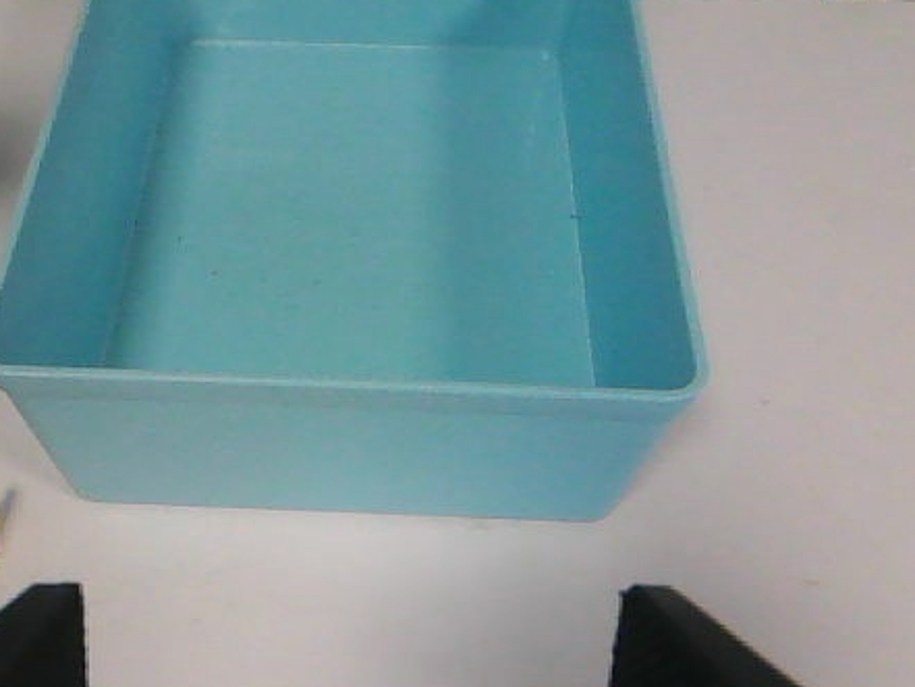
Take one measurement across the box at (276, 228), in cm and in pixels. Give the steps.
Real size ≈ 23.4 cm
Edge pixels: (17, 228), (675, 228)
Apparent size = 675 - 17 = 658 px
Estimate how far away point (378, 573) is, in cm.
39.8
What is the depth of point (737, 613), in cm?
39.0
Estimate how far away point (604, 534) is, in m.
0.41
